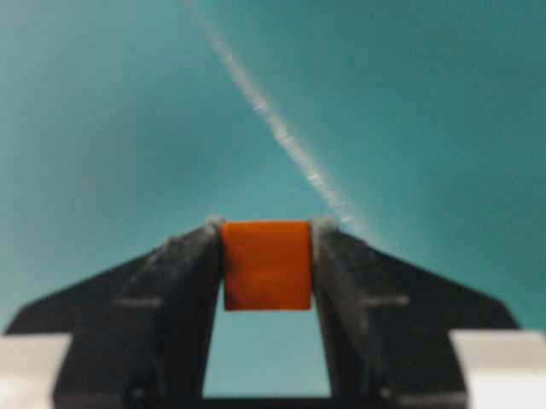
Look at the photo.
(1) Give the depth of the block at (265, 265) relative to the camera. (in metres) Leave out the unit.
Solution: 0.128
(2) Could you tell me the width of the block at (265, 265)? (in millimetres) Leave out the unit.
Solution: 20
